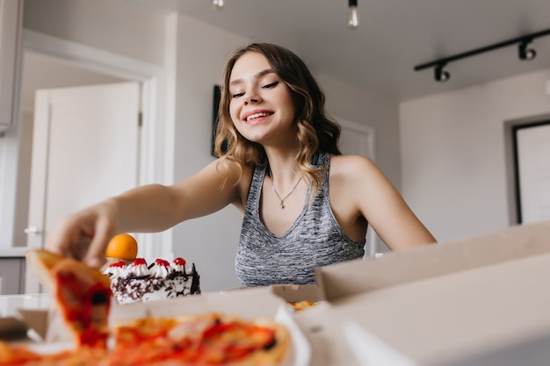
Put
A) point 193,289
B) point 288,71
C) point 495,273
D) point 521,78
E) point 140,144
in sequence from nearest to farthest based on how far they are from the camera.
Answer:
point 495,273
point 193,289
point 288,71
point 140,144
point 521,78

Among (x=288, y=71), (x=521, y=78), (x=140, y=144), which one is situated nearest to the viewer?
(x=288, y=71)

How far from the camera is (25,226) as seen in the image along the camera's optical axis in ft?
17.4

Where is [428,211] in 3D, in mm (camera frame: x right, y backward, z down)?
(1578, -4887, 289)

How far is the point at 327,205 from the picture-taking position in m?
1.12

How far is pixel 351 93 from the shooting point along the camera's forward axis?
4.50 metres

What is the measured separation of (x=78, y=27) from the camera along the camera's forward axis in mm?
2689

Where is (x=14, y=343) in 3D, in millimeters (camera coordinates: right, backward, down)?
(-217, -395, 134)

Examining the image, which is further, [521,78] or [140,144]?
[521,78]

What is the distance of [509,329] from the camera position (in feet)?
0.92

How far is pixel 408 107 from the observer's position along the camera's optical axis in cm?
508

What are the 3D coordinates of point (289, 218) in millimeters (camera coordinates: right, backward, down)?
(36, -1165, 86)

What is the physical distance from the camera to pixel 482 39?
140 inches

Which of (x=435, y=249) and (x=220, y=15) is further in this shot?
(x=220, y=15)

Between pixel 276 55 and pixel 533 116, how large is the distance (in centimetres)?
387

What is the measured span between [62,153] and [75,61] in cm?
78

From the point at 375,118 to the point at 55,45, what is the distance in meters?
3.11

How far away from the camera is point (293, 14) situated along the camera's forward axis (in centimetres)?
316

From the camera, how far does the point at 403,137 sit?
201 inches

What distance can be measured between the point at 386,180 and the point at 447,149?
4.01 m

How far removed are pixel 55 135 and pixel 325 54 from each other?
6.94 ft

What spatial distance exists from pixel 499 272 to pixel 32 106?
574cm

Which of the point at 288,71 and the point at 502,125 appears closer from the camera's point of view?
the point at 288,71
